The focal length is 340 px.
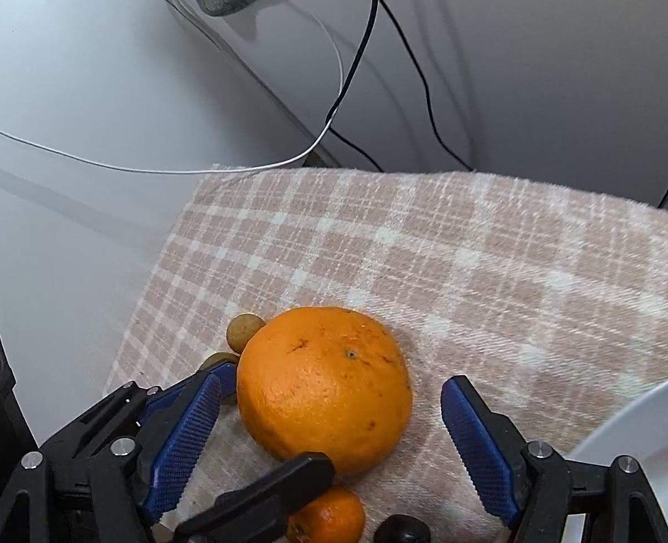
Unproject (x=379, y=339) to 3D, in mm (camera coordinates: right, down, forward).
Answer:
(16, 24, 119)

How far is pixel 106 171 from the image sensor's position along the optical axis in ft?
0.919

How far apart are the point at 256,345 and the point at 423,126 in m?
0.335

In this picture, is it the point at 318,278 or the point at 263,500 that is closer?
the point at 263,500

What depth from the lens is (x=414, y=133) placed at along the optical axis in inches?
14.85

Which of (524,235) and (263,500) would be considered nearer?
(263,500)

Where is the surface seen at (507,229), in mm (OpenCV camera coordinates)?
(86, -21, 154)

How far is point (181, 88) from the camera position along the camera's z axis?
32.4cm

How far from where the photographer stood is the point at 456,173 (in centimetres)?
18.4

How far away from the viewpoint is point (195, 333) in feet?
0.793

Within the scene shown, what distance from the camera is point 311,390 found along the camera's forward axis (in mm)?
101

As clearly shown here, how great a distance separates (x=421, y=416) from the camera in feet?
0.449

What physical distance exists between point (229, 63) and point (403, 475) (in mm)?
451

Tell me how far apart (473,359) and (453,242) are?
60mm

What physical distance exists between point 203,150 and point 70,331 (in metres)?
0.250

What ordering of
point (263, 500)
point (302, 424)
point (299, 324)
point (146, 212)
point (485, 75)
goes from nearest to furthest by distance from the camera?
point (263, 500) → point (302, 424) → point (299, 324) → point (485, 75) → point (146, 212)

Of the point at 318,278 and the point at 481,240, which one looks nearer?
the point at 481,240

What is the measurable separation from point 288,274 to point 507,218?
13.4 cm

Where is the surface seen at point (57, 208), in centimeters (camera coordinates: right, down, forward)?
(-26.3, -6.4, 24.6)

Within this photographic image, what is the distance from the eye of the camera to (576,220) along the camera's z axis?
135 millimetres

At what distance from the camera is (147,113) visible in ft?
0.988

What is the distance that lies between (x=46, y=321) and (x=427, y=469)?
1.141 ft

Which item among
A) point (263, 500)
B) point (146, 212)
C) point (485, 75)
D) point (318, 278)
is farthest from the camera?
point (146, 212)
